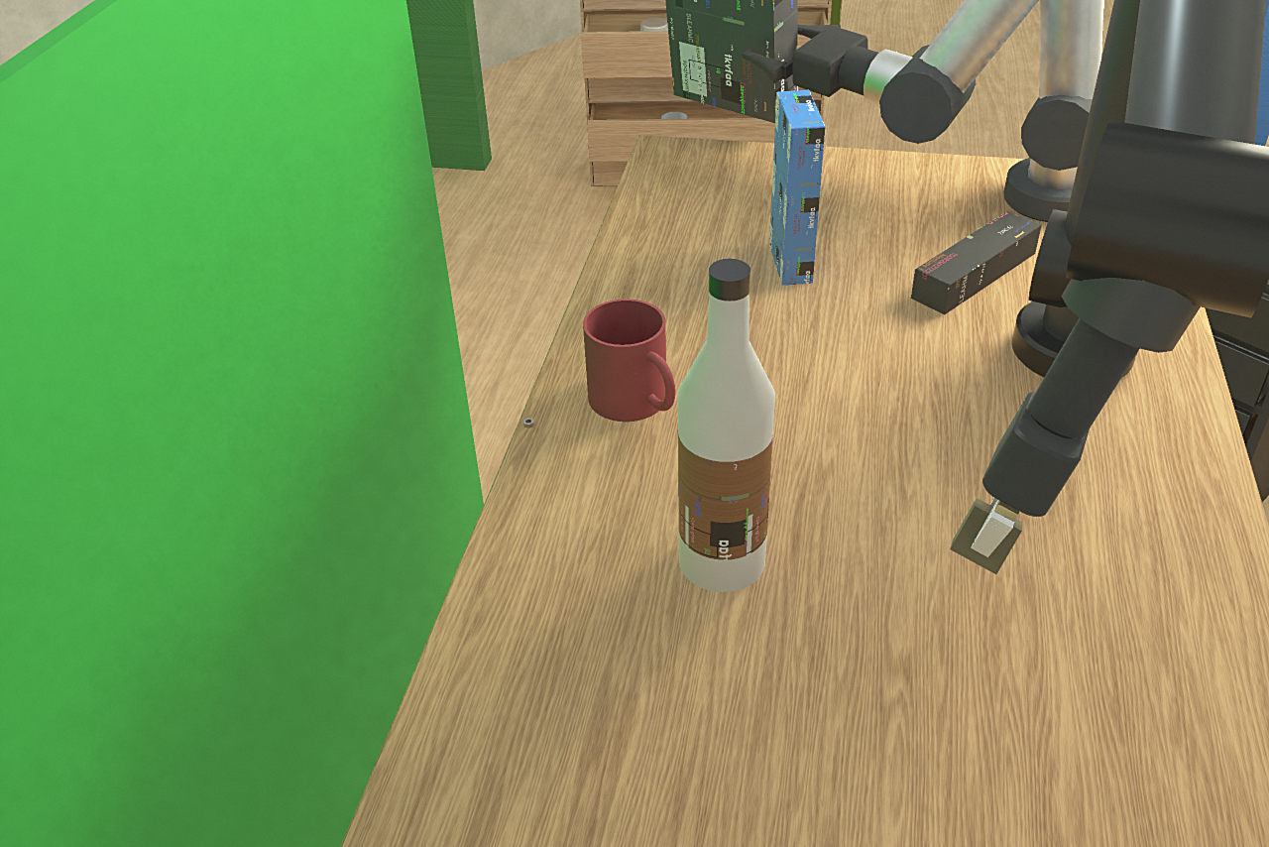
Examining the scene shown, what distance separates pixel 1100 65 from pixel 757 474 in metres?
0.48

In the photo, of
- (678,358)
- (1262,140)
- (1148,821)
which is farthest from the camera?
(1262,140)

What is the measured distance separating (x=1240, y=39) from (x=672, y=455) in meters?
0.61

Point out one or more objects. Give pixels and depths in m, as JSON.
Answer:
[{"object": "mug", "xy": [627, 368], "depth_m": 1.150}]

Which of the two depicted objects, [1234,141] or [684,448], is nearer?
[1234,141]

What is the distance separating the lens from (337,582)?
5.253ft

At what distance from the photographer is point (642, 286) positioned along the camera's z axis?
1381 mm

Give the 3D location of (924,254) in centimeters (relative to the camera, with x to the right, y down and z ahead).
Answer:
(34.6, -20.2, 141.5)

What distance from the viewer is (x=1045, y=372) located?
121.9cm

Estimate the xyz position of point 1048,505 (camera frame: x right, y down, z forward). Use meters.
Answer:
(0.262, 0.052, 0.750)

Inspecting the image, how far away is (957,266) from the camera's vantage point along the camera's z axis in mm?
1320

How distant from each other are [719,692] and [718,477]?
0.17 meters

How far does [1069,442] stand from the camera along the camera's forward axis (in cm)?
74.9

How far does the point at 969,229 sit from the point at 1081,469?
43.7 centimetres

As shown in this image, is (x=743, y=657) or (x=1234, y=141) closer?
(x=1234, y=141)

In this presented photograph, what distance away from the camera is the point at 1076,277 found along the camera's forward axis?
705 mm

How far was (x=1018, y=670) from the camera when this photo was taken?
3.096ft

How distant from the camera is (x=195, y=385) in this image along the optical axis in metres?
1.20
